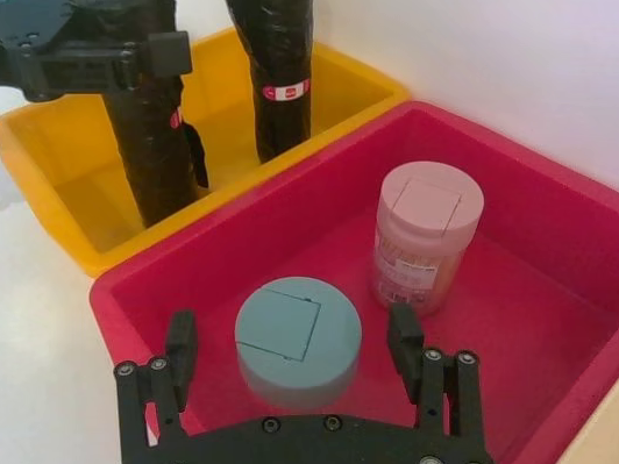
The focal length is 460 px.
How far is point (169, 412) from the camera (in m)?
0.131
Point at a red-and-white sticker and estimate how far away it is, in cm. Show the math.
Position in the image: (293, 91)
Opposite edges: (264, 96), (309, 88)
Apparent size = sqrt((309 - 264)**2 + (96 - 88)**2) = 46 px
Actual size ~ 3.1 cm
Depth = focal length * actual size / apparent size = 460 * 3.1 / 46 = 31.0 cm
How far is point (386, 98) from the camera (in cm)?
31.0
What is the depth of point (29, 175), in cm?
26.8
